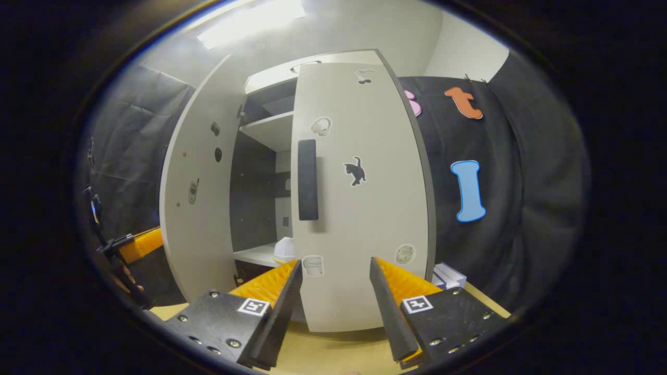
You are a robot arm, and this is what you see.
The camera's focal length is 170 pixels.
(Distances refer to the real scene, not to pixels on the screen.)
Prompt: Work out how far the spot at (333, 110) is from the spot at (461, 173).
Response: 62.5 cm

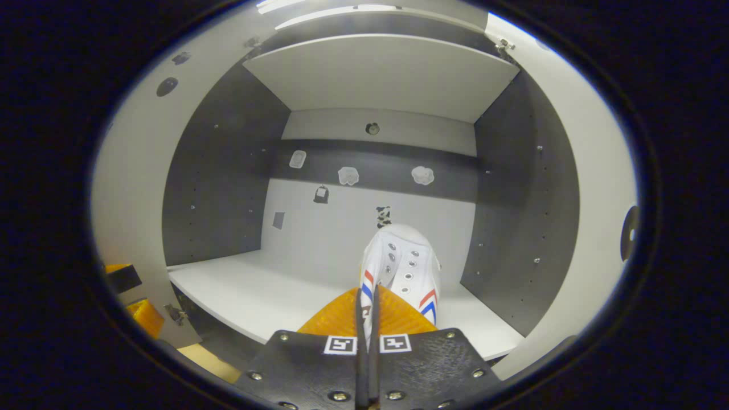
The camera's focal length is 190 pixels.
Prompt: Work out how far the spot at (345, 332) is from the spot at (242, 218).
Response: 37.2 cm

